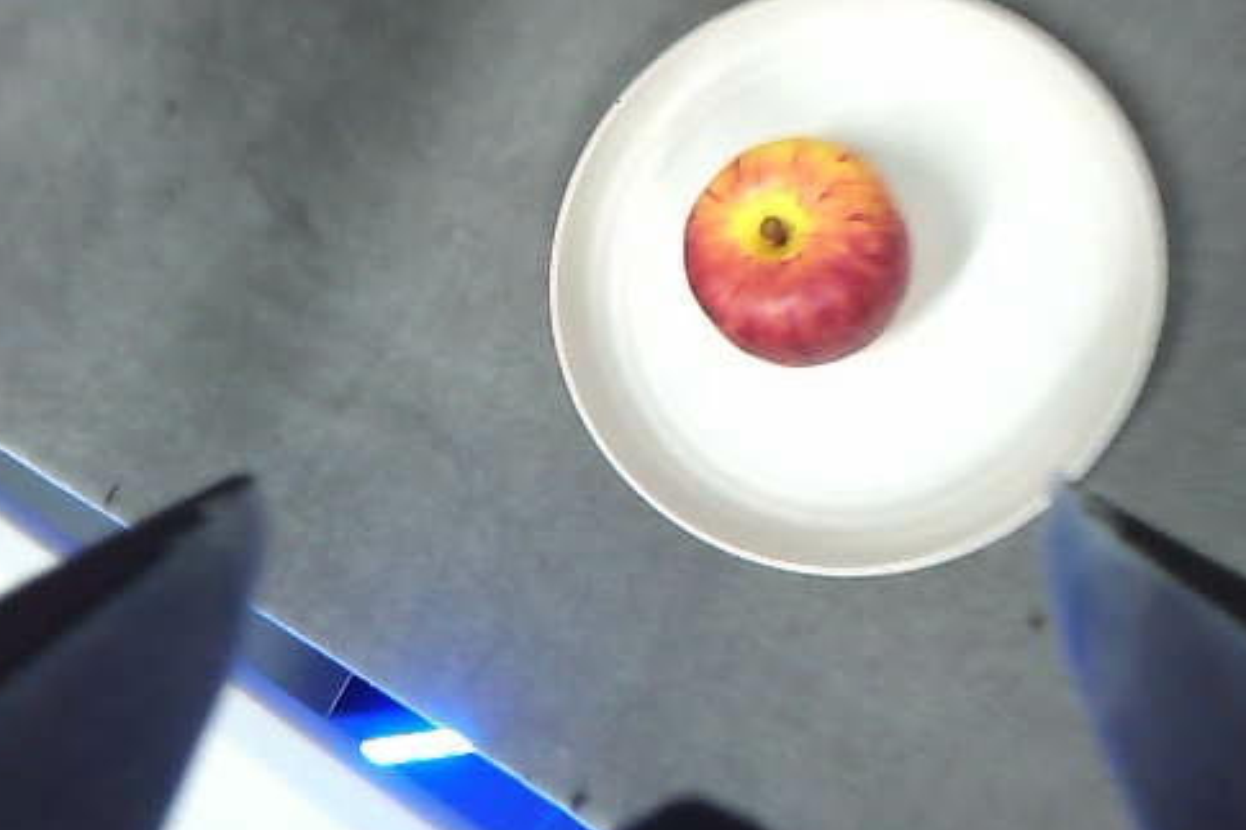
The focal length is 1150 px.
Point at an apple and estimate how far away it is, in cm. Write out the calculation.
Position in the image: (797, 240)
Opposite edges: (749, 149), (842, 355)
Size in pixels = sqrt((842 - 749)^2 + (355 - 149)^2) = 226 px
True size ≈ 7.1 cm
Distance from the camera = focal length * true size / size in pixels = 1150 * 7.1 / 226 = 36.1 cm
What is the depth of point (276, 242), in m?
0.47
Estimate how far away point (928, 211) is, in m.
0.41
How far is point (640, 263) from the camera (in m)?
0.42
